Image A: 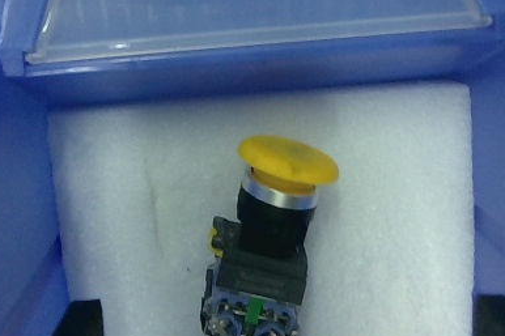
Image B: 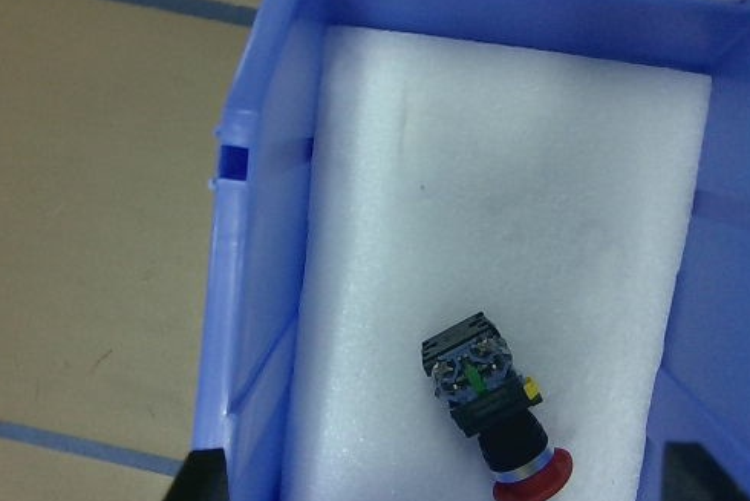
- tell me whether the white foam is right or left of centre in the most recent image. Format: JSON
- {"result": "right"}
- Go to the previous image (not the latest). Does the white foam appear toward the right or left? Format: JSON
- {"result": "left"}
